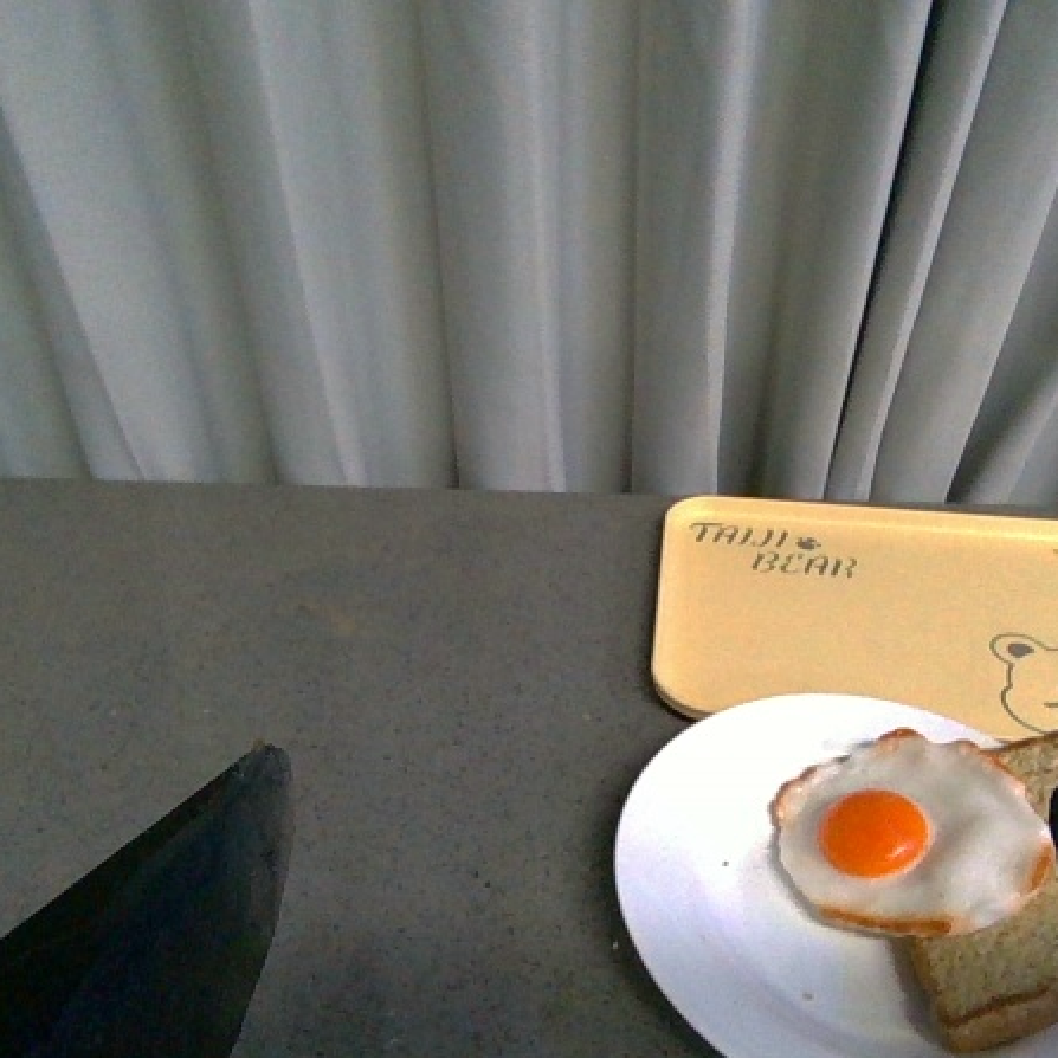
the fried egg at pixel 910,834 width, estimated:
0.095 m
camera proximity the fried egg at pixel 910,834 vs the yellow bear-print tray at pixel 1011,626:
The fried egg
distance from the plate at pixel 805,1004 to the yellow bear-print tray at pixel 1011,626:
0.303 m
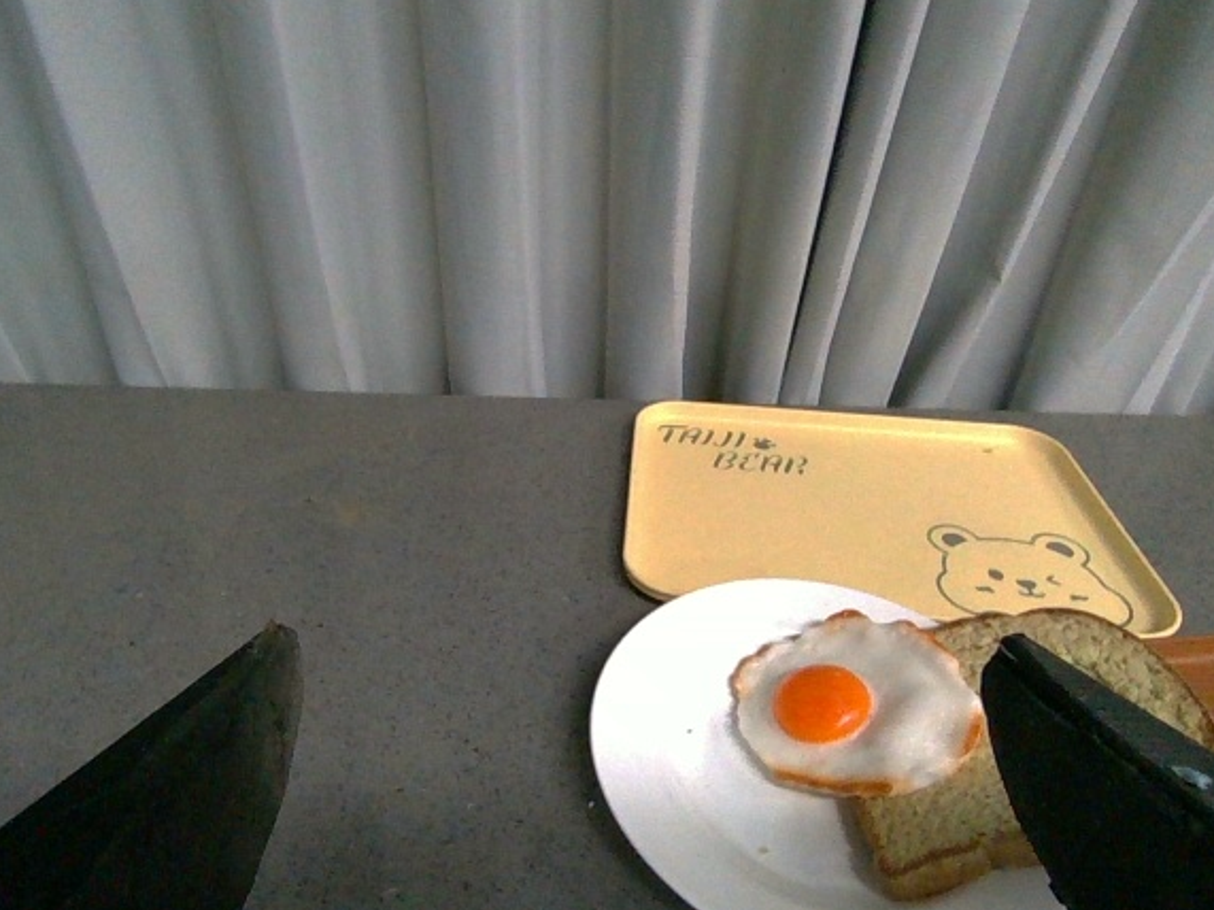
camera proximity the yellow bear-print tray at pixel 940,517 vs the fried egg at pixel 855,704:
The fried egg
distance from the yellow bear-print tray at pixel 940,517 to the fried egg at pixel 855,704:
0.239 m
